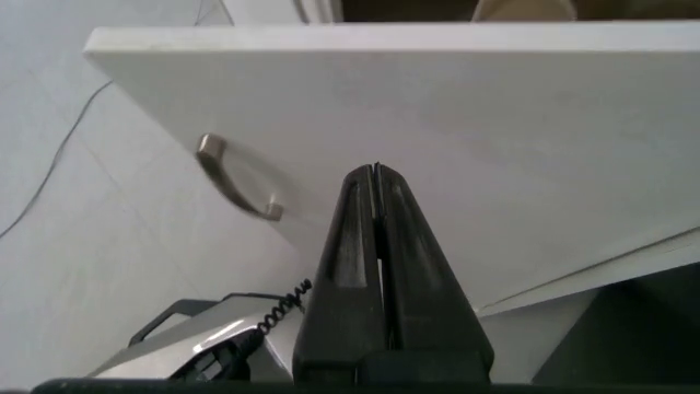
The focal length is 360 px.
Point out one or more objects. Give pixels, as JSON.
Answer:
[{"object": "curved metal handle", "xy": [224, 184]}]

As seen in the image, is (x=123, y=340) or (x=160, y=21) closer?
(x=123, y=340)

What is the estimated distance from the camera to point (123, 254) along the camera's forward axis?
1.009 metres

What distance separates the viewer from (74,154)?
1167mm

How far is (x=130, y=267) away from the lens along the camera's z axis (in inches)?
38.98

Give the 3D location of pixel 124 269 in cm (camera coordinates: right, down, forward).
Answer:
(-62.6, 20.6, 99.3)

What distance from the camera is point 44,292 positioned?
39.46 inches

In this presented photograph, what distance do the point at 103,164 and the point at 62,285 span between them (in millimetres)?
375

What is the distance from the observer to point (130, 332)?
3.016 ft

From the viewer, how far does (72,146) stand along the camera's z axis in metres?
1.181

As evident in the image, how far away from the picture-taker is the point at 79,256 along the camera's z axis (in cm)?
103.0

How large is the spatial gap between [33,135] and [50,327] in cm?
69.2

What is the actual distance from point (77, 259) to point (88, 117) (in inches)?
19.72

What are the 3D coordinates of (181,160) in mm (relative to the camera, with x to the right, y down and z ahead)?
(-501, -107, 1069)

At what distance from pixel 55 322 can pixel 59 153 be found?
21.84 inches

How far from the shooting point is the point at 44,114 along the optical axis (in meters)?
1.258
